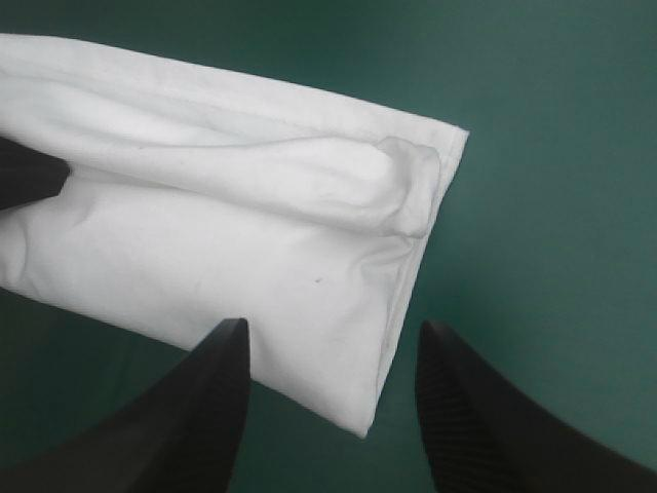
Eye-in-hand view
Depth of the T-shirt near <206, 236> from the viewer? Reply in plain English.
That's 25.1 cm.

Now find how far the spot at pixel <500, 123> is from the T-shirt near <206, 236>. Reply in plain English.
Best guess: 15.4 cm.

Depth of the spot at pixel <564, 166> from the viewer? Reply in plain English.
Looks like 24.0 cm.

Please tell me the depth of the spot at pixel <533, 75> as seen from the camera. Reply in plain English.
24.6 cm.

Can you tell how far the spot at pixel <144, 442> is from the camera? Reply in plain English.
Maybe 7.0 cm.

How far does the spot at pixel <253, 194> lie from the point of view of this shot? Reply in plain English.
About 24.4 cm from the camera.

